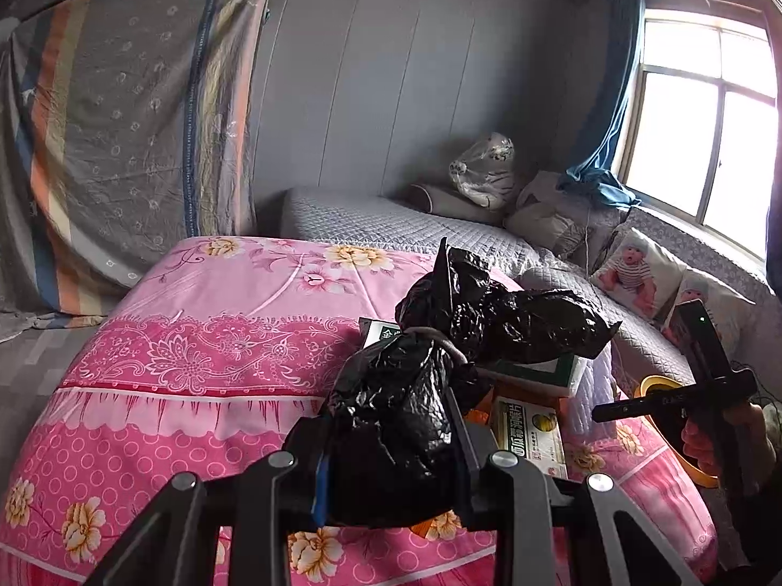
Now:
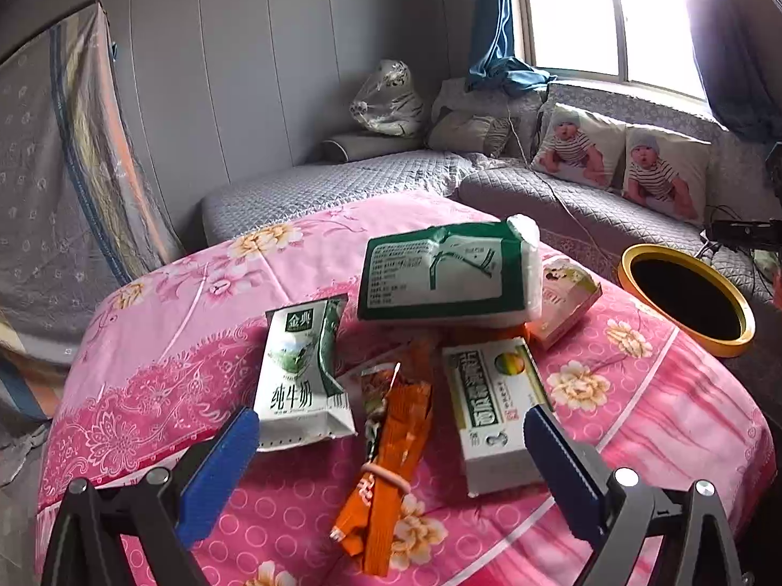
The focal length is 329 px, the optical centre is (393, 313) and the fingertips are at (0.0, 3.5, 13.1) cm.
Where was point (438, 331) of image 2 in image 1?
[496, 382]
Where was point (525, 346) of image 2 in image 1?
[555, 415]
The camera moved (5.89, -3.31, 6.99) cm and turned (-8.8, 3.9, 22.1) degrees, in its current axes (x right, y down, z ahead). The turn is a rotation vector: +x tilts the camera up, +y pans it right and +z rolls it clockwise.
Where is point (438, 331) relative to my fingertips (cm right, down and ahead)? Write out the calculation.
Same point in image 1: (496, 382)
Lens distortion: too large to triangulate
Depth: about 28.2 cm
Right of the camera = (x - centre x) * depth / focal length = (438 - 393) * 28.2 / 329 = 3.9 cm
Down from the camera = (y - centre y) * depth / focal length = (331 - 313) * 28.2 / 329 = 1.5 cm
From the fingertips = (right, down, depth) - fingertips = (3.9, 1.5, 28.2) - (0.0, 3.5, 13.1) = (3.9, -2.0, 15.1) cm
Would the fingertips close on that exact spot? no
